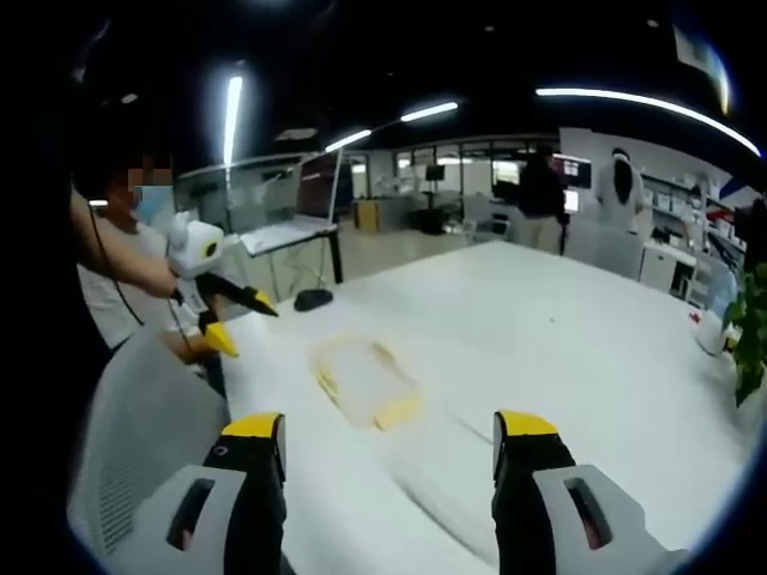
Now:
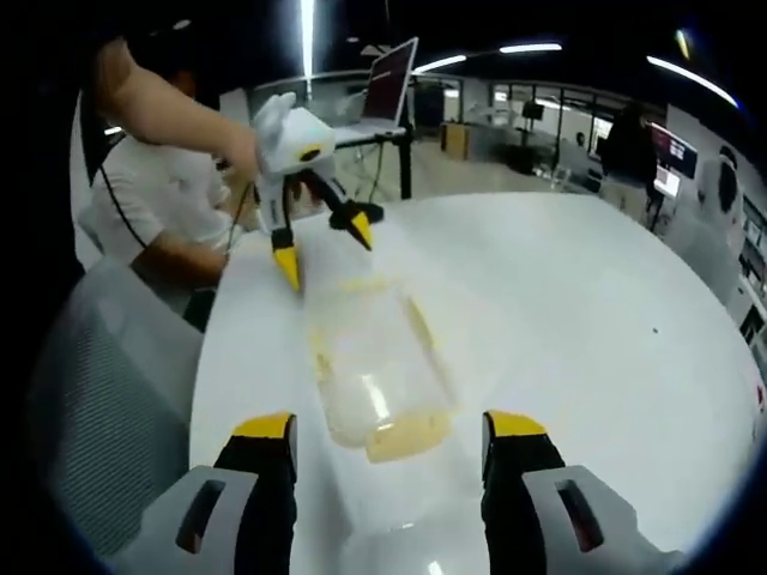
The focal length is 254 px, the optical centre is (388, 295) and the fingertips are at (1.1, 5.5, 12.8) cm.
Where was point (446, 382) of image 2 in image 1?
[418, 390]
